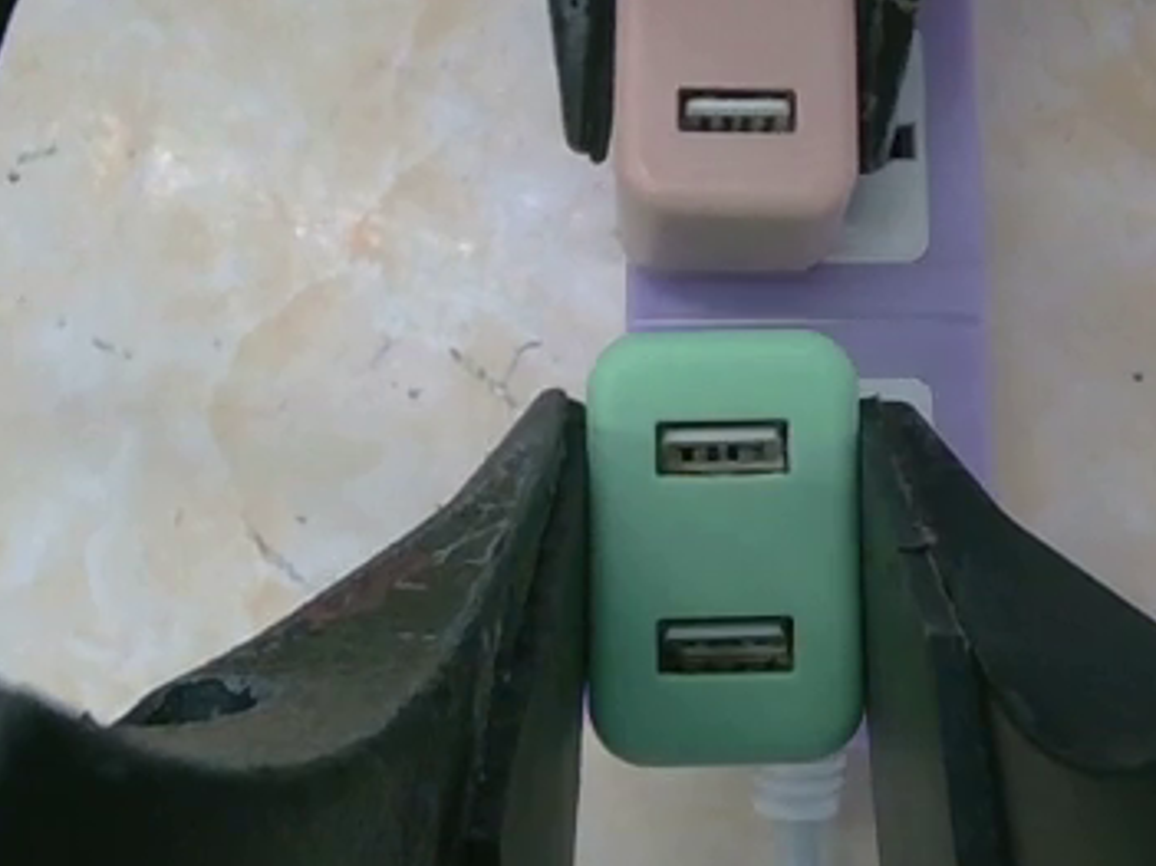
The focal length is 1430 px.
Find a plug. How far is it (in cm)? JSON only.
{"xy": [726, 673], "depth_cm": 12.9}
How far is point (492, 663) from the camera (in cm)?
8.9
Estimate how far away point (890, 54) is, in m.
0.16
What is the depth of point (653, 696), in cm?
12.9
